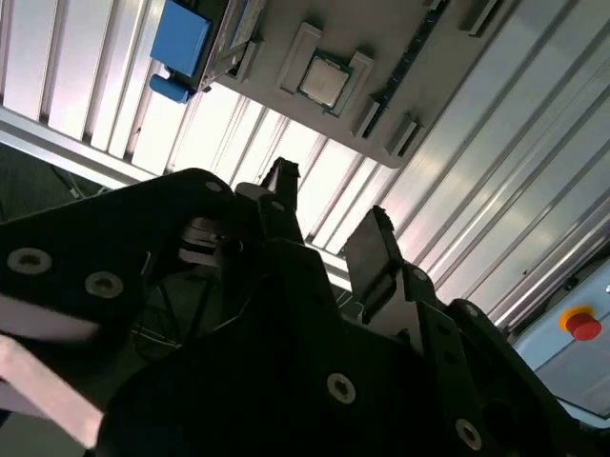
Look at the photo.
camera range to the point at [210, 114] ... 344 mm.
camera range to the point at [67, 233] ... 71 mm.
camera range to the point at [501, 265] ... 421 mm.
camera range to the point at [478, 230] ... 399 mm.
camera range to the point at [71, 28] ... 310 mm.
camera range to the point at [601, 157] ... 357 mm.
